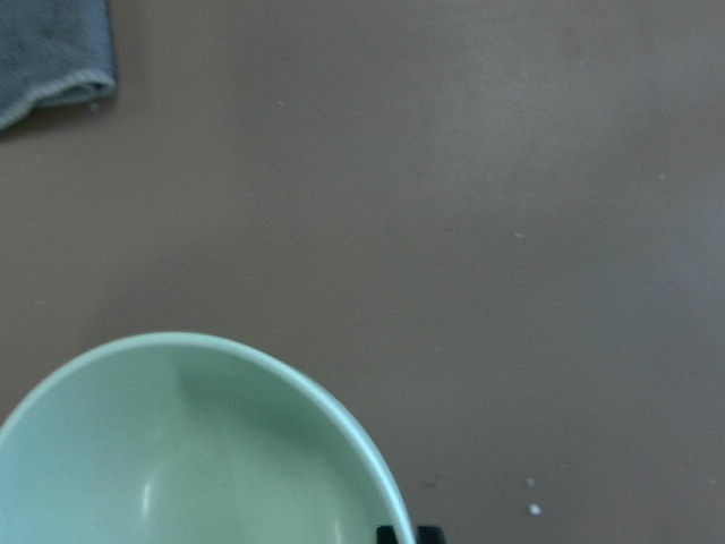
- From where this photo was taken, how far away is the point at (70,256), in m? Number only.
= 0.209
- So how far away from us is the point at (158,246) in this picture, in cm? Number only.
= 20.8
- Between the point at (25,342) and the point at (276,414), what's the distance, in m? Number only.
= 0.106
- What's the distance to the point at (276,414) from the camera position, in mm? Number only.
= 189
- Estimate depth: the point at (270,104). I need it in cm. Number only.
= 21.4
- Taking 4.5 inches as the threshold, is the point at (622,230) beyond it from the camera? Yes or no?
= yes
